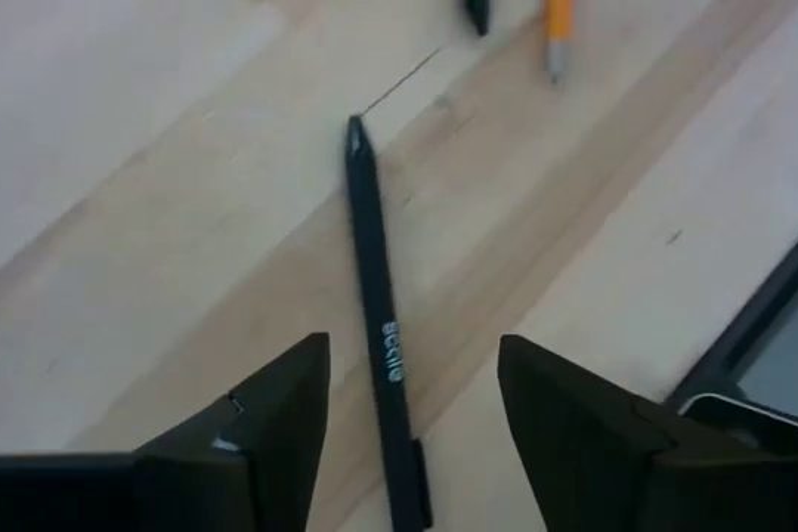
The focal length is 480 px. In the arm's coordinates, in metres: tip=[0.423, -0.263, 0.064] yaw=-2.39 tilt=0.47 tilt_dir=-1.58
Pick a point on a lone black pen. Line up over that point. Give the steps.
Lone black pen: pixel (380, 325)
Going straight down, the gripper lands at: (369, 335)
Offset right in the image ≈ 0.003 m
Offset up in the image ≈ 0.003 m
Image right, in the arm's axes = (cos(yaw), sin(yaw)) = (cos(-2.39), sin(-2.39)) = (-0.731, -0.683)
Image up, in the arm's axes = (-sin(yaw), cos(yaw)) = (0.683, -0.731)
Move = offset right × image right + offset up × image up = 0.003 × (-0.731, -0.683) + 0.003 × (0.683, -0.731) = (0.000, -0.004) m
Target = tip + move = (0.423, -0.263) + (0.000, -0.004) = (0.423, -0.267) m
Length of the move = √(0.000² + (-0.004)²) = 0.004 m
Lined up before moving (within 0.02 m)? 0.004 < 0.02, so yes
